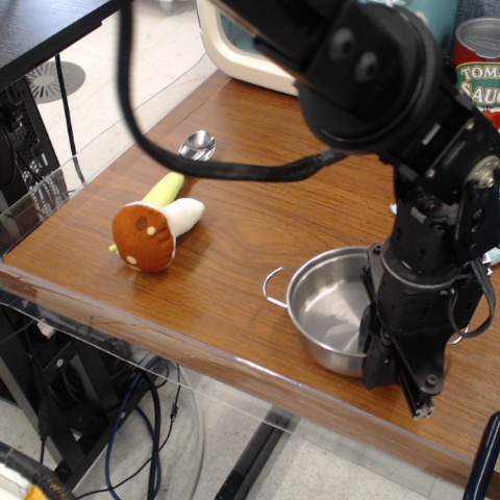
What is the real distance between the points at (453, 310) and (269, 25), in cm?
20.9
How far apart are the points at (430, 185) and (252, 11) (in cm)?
11.0
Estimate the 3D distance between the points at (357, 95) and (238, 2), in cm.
4.6
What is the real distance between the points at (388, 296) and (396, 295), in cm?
1.4
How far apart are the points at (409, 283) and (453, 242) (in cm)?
3.4
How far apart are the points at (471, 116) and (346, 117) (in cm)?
5.8
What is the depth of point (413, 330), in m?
0.335
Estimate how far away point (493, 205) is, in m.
0.273
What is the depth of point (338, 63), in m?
0.172
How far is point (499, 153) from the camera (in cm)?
25.5
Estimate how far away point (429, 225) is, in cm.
27.9
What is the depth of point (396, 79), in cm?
18.6
